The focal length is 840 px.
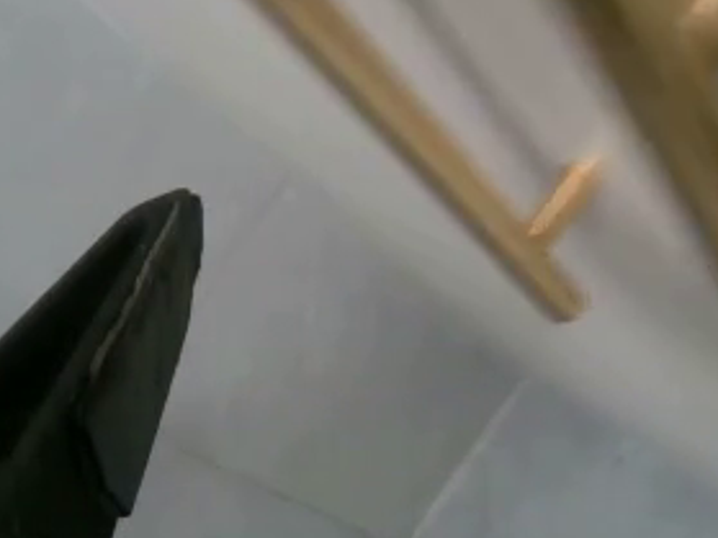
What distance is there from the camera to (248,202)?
1.988 ft

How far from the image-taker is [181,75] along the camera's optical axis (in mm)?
540

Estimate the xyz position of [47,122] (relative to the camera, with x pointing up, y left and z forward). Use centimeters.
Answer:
(8.7, 18.1, 51.4)

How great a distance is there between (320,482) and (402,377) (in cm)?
11.9

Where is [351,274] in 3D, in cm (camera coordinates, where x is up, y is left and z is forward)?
(-0.3, 0.4, 68.2)

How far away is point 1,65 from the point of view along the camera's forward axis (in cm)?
48.9

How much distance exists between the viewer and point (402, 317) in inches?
28.92

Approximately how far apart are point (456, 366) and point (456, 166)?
636 millimetres

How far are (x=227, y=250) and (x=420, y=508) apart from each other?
38.4cm

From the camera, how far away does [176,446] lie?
2.212ft

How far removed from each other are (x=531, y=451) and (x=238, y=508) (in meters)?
0.286

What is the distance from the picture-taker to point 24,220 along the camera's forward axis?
53.3 centimetres

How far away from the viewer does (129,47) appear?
20.35 inches

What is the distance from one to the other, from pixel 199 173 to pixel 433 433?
0.374 m

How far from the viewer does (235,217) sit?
1.991 feet

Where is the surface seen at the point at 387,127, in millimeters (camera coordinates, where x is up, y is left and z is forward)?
(28, -6, 164)

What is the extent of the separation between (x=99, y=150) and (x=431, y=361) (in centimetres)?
36.5

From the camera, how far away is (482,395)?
83.3 cm
